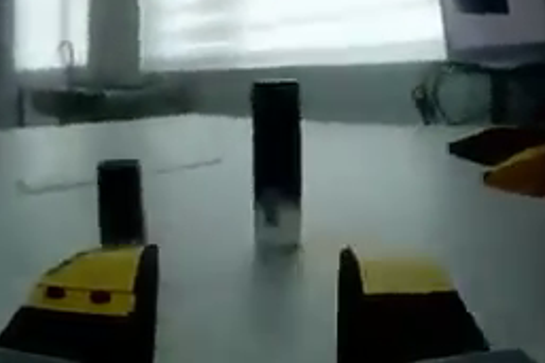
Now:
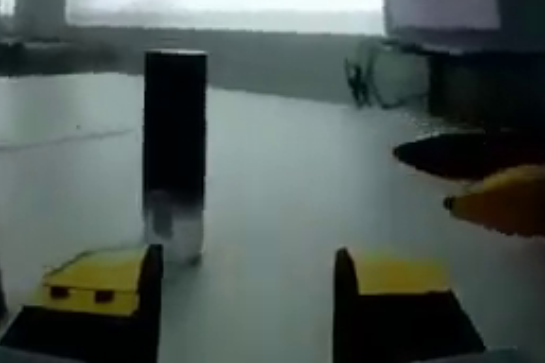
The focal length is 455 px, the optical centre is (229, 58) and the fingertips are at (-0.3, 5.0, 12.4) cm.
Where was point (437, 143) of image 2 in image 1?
[484, 137]
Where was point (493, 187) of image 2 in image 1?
[513, 158]
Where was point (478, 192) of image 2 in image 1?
[502, 162]
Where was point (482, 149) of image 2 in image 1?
[519, 137]
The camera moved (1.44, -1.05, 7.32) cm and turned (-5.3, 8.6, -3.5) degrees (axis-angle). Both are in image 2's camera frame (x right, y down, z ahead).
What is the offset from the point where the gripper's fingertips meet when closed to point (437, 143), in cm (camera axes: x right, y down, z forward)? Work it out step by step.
Match in image 1: (484, 137)
Lens distortion: too large to triangulate
Estimated depth: about 23.0 cm
Right of the camera: about 11.6 cm
Down from the camera: about 4.7 cm
Offset = (right, down, depth) - fingertips = (11.6, 4.7, 23.0) - (-0.3, 5.0, 12.4) = (11.9, -0.3, 10.6) cm
Would the fingertips close on that exact spot? no
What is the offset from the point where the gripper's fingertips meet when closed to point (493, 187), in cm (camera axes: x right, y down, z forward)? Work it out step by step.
Match in image 1: (513, 158)
Lens distortion: too large to triangulate
Estimated depth: about 15.3 cm
Right of the camera: about 10.5 cm
Down from the camera: about 5.1 cm
Offset = (right, down, depth) - fingertips = (10.5, 5.1, 15.3) - (-0.3, 5.0, 12.4) = (10.8, 0.1, 2.9) cm
Would the fingertips close on that exact spot? no
